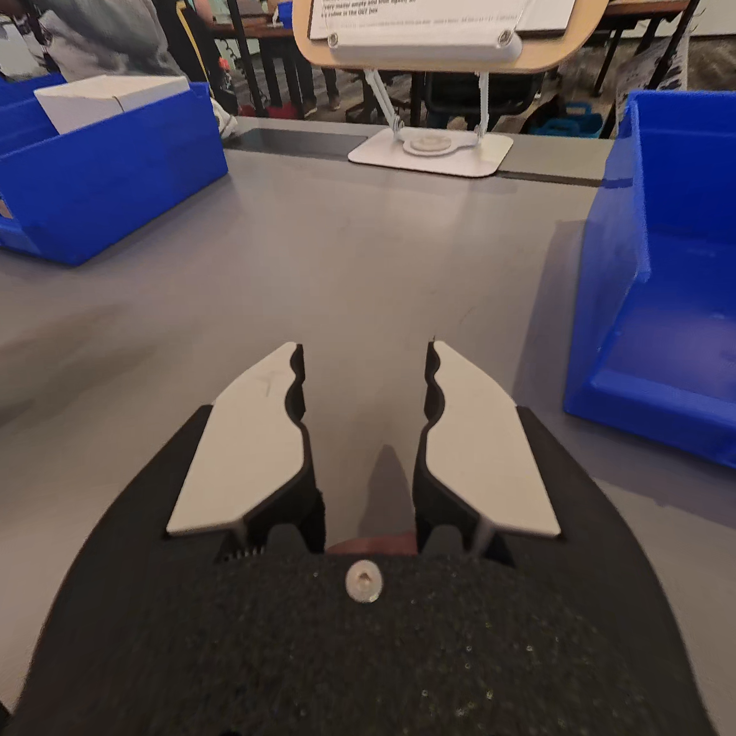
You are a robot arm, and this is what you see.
(1) What depth would a depth sensor at the camera report for the white mailer box near (107, 99)? Give it in centimeters. Just the number.
Solution: 34.4
(2) Report the depth value at the white stand near (432, 153). Give it in centimeters. Just the number.
Solution: 45.8
(3) How much distance separates the camera from the spot at (95, 222)? Give it in centimeters. Just the number.
Solution: 33.5
(4) Work out whether the spot at (391, 43) or the spot at (99, 643) is the more distant one.
Solution: spot at (391, 43)
